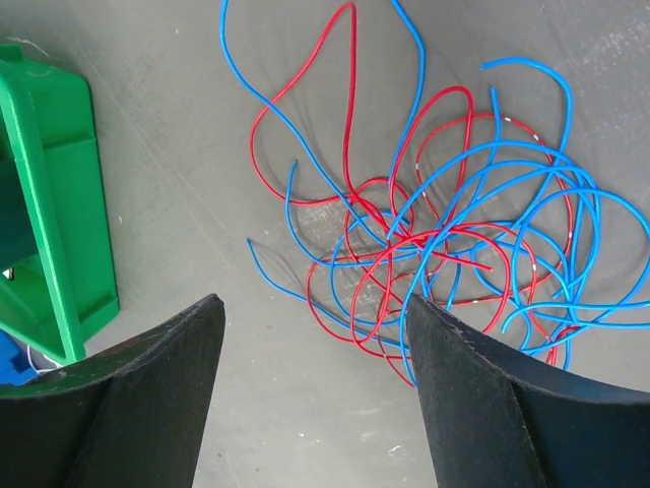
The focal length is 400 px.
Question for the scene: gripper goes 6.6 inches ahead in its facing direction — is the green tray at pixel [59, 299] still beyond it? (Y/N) N.
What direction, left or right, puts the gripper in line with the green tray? Left.
